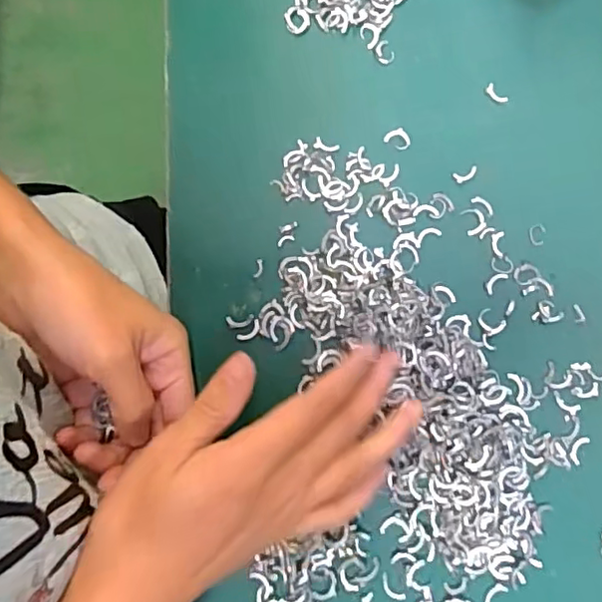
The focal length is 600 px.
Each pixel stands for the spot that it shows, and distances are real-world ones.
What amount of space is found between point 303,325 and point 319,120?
11.6 centimetres

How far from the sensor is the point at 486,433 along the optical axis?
12.42 inches

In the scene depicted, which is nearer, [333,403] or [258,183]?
[333,403]

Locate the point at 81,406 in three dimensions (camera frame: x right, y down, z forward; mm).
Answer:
(-107, 48, 320)

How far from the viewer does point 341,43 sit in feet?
1.095

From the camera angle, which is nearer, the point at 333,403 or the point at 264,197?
the point at 333,403

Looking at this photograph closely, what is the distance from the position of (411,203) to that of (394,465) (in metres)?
0.135

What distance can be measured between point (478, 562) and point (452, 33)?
0.928 feet

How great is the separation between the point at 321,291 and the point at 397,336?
47 mm

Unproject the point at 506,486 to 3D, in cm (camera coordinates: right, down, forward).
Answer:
(10.5, 9.1, 31.6)

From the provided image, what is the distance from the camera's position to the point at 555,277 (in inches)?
12.52

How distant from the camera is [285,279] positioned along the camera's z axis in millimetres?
329

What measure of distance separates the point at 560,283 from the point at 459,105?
0.376 feet

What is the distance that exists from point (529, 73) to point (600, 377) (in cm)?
17.3

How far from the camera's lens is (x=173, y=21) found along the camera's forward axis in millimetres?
345

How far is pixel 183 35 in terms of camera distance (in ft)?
1.128

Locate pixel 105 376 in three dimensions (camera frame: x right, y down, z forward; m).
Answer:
(-0.083, 0.030, 0.277)

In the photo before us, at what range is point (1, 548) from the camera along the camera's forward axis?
22.2 cm

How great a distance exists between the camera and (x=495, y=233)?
320mm

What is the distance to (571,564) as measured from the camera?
0.313 m
